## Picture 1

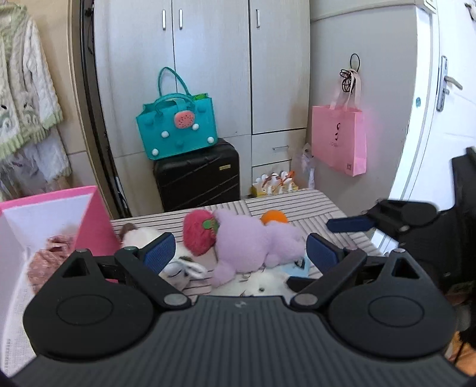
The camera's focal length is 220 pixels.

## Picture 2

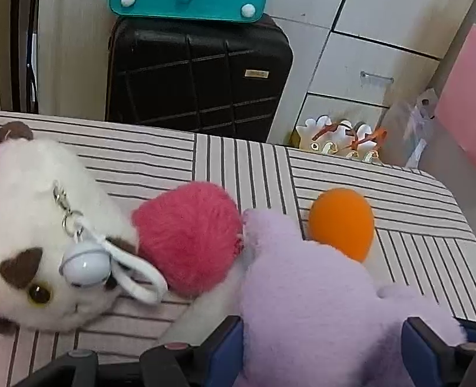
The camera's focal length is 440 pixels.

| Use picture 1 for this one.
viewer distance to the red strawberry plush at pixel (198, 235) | 10 in |
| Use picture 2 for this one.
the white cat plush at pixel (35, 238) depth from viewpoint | 6 in |
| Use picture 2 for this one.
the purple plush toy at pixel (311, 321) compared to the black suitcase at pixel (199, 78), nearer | the purple plush toy |
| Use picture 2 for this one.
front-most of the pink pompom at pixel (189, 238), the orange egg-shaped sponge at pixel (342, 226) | the pink pompom |
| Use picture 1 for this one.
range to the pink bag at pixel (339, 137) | 32 in |
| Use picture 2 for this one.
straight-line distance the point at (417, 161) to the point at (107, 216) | 40 in |
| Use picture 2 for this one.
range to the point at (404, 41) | 39 in |
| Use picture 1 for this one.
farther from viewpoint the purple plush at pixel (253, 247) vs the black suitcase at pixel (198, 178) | the black suitcase |
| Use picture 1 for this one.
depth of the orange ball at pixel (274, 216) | 11 in |
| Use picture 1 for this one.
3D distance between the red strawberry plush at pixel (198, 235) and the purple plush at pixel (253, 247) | 3 in |
